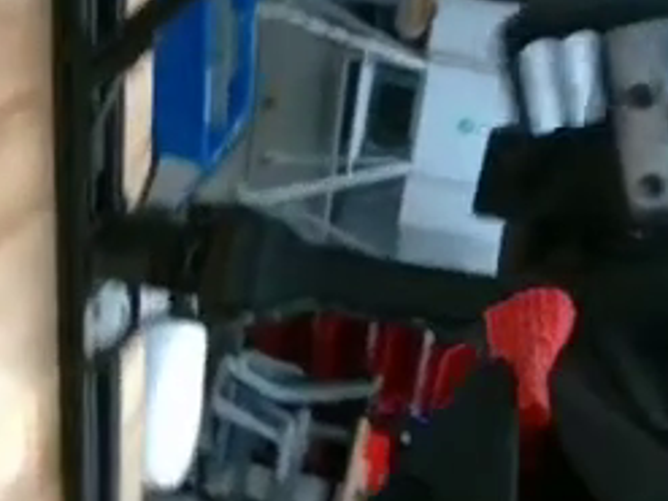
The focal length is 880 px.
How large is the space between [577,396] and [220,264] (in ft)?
1.75

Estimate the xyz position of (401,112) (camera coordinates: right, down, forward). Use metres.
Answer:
(0.392, -0.771, 4.880)

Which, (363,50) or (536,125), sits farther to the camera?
(363,50)

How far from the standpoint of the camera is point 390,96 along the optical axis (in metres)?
4.86

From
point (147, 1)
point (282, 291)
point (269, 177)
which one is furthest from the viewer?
point (269, 177)

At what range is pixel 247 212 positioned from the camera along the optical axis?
2.053 feet

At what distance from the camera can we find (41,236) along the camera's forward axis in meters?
0.61

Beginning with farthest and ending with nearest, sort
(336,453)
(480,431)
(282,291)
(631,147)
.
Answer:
(336,453), (282,291), (631,147), (480,431)

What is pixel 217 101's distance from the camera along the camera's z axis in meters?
2.20

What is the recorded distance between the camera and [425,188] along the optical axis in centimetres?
497.0

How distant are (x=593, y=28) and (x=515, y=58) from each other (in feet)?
0.06

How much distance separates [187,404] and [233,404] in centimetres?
159.1

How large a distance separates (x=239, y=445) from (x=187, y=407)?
187.9 centimetres

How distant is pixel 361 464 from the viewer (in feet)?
13.69

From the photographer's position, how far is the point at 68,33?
0.57m

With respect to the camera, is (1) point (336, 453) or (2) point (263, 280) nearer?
(2) point (263, 280)

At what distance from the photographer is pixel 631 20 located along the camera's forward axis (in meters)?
0.17

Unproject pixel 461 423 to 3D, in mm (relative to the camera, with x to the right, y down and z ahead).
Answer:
(13, 17, 84)

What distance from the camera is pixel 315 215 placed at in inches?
206.17

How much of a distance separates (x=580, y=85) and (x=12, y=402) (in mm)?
518

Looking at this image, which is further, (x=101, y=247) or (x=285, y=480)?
(x=285, y=480)

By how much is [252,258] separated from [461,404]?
527mm

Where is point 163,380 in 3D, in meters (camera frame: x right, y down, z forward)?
(-0.359, 0.280, 1.938)
